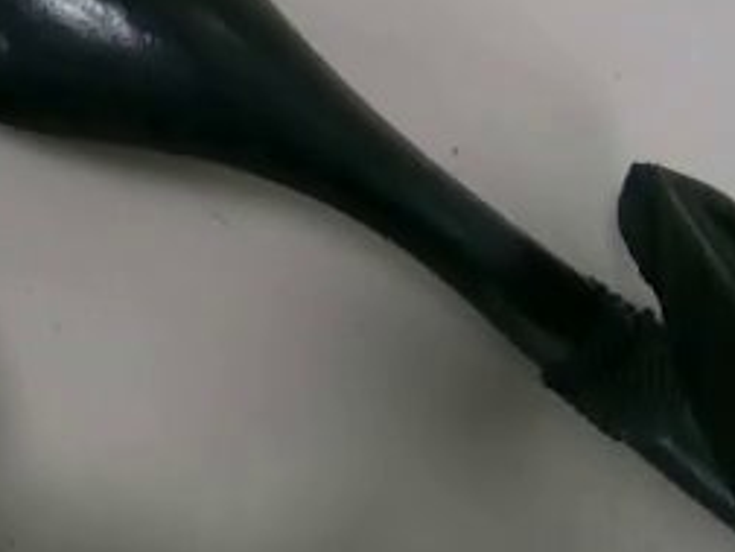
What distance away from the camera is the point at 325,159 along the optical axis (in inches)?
4.68

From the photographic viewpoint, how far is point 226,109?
11.6 centimetres

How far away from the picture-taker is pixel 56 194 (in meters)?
0.141

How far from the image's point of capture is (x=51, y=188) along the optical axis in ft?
0.461

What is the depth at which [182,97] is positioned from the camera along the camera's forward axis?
11.6cm

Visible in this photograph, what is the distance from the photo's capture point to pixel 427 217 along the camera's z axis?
0.400ft

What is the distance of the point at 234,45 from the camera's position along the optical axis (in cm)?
11.5

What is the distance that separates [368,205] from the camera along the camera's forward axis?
0.121 meters

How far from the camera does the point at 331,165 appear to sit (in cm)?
11.9
